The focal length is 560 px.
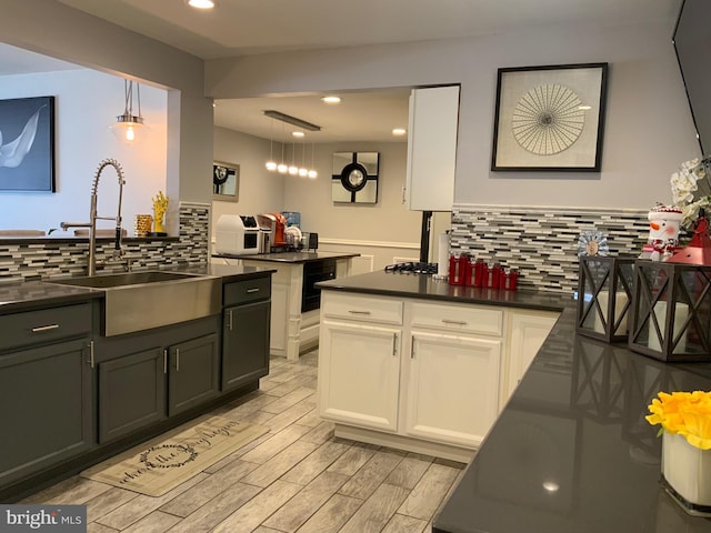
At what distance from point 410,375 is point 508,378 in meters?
0.49

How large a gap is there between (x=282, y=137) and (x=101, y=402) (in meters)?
5.29

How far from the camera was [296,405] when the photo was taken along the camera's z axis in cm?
363

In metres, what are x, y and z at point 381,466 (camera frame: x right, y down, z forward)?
(0.13, 1.01, 2.81)

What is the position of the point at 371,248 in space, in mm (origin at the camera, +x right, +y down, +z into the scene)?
(220, -250, 7594)

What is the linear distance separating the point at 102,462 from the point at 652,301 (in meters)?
2.49

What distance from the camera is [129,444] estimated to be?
9.29ft

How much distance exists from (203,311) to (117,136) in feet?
6.47

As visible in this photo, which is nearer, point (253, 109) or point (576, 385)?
point (576, 385)

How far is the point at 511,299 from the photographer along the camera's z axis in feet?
9.11

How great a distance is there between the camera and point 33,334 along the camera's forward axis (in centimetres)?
220

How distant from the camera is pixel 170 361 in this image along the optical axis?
295 cm

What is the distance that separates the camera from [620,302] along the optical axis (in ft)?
5.51

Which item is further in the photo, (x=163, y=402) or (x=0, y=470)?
(x=163, y=402)

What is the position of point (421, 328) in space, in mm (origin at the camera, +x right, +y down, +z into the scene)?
(338, 316, 2846)

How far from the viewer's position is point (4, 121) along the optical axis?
4.76m

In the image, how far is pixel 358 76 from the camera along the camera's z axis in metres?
3.53

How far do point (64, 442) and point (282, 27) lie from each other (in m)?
2.44

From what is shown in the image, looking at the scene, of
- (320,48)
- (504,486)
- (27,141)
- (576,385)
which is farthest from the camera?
(27,141)

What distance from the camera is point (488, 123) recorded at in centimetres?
324

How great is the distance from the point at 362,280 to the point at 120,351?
1.34m

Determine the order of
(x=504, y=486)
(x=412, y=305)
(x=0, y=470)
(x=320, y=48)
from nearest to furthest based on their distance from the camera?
1. (x=504, y=486)
2. (x=0, y=470)
3. (x=412, y=305)
4. (x=320, y=48)

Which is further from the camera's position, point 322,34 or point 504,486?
point 322,34
